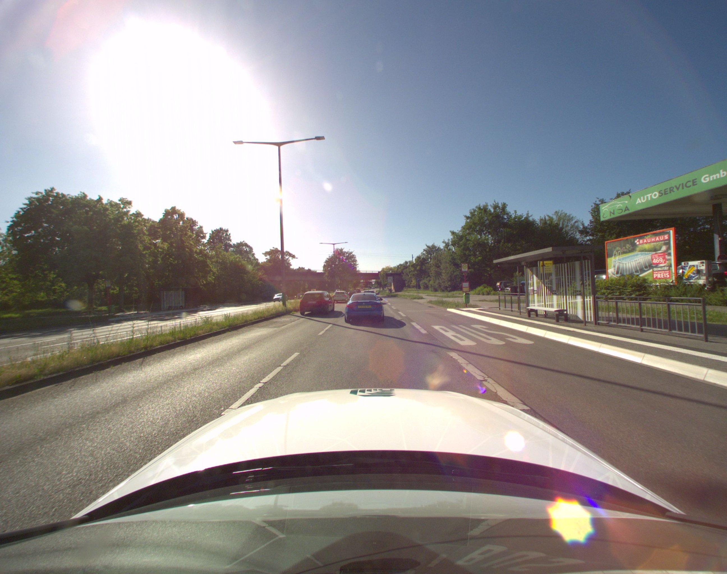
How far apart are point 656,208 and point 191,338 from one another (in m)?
24.9

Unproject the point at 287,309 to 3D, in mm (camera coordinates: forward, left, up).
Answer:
(18634, 5577, -1592)

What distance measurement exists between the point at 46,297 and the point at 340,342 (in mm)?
46291

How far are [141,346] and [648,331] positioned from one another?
531 inches

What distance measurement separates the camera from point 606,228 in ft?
124

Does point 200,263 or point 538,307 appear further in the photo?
point 200,263

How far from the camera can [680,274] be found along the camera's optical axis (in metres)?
12.7

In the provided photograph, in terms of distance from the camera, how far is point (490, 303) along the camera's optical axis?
68.7ft

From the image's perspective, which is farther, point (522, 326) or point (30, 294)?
point (30, 294)

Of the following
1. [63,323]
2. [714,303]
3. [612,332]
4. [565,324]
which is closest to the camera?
[612,332]

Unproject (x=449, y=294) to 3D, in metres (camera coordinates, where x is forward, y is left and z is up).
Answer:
(41.63, -12.32, -1.41)

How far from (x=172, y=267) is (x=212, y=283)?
6248 millimetres

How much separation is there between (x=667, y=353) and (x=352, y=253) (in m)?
59.2

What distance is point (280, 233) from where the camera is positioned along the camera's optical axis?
18.9 metres

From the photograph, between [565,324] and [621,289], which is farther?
[621,289]

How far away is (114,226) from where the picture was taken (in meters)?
28.1

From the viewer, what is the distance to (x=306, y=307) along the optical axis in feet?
54.1

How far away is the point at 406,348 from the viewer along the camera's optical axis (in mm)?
7115

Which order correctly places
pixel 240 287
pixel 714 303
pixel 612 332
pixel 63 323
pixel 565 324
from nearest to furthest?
pixel 612 332 → pixel 565 324 → pixel 714 303 → pixel 63 323 → pixel 240 287

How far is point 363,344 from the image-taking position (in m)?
7.68

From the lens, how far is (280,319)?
1511cm

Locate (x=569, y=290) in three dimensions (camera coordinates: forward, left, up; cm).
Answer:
(1007, -745, -18)

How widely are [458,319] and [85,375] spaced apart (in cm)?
1286
